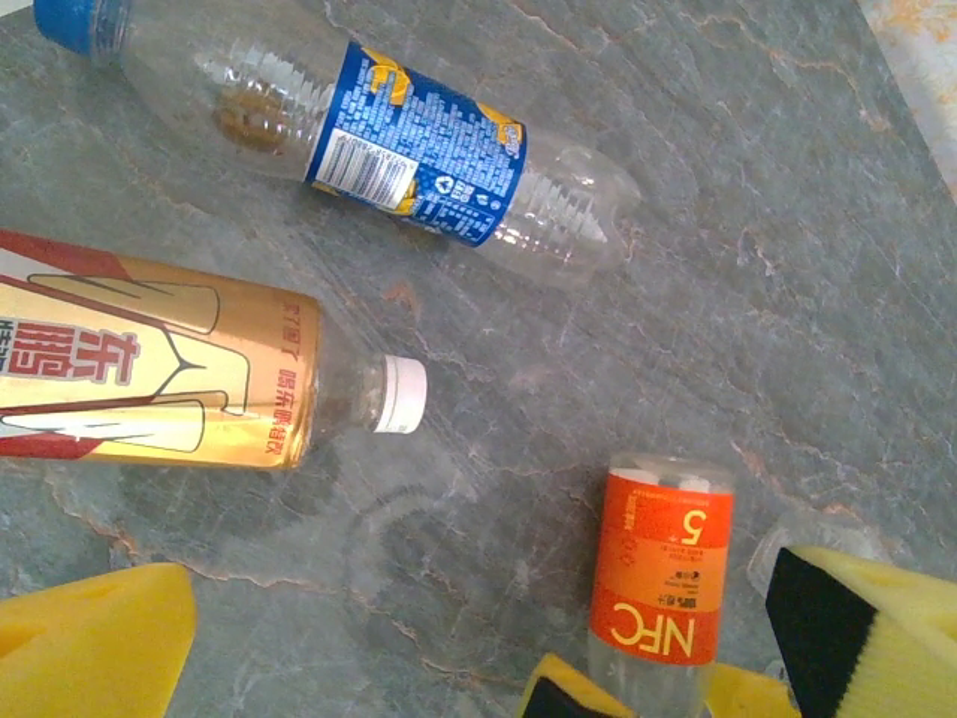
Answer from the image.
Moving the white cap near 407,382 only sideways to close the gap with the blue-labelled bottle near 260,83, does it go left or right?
Left.

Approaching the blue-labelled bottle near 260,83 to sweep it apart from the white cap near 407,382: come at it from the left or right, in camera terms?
Right.

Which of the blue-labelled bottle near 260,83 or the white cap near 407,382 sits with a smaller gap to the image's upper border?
The blue-labelled bottle.

